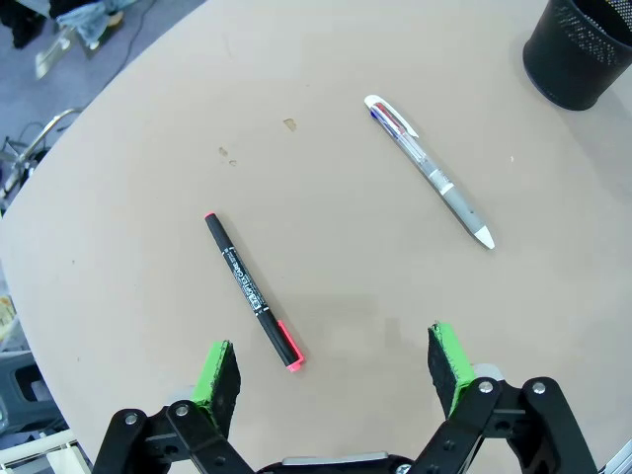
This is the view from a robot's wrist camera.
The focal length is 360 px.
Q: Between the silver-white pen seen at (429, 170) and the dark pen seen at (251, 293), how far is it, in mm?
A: They're about 152 millimeters apart.
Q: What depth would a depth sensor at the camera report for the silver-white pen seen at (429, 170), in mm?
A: Roughly 238 millimeters from the viewpoint.
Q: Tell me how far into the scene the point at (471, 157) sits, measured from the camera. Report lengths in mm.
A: Approximately 240 millimeters.
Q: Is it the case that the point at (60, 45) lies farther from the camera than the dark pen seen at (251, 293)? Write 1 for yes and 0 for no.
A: 1
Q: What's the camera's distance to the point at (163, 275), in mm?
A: Roughly 273 millimeters.
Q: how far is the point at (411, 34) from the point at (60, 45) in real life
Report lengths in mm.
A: Approximately 2347 millimeters.
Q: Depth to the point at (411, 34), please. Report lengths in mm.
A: The point at (411, 34) sits about 259 millimeters away.
